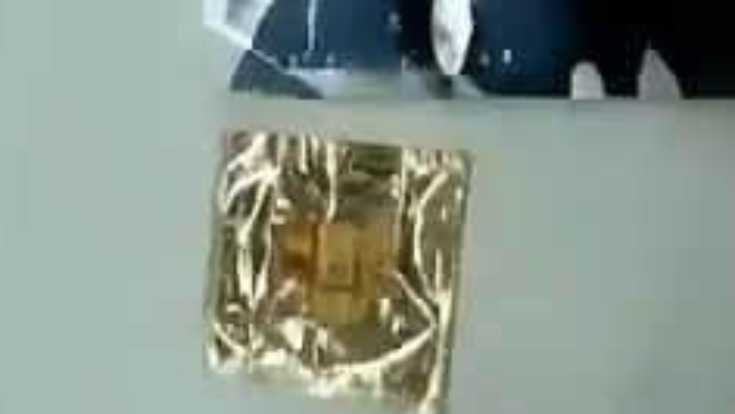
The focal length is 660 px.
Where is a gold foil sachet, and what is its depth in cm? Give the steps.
Pixel: (334, 269)
Opposite edges: (322, 396), (346, 142)
Size in the image = √((346 - 322)² + (396 - 142)²) = 255 px
True size ≈ 6.3 cm
Distance from the camera = focal length · true size / size in the image = 660 · 6.3 / 255 = 16.3 cm
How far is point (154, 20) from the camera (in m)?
0.175
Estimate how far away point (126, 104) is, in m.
0.174
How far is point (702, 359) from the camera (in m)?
0.133
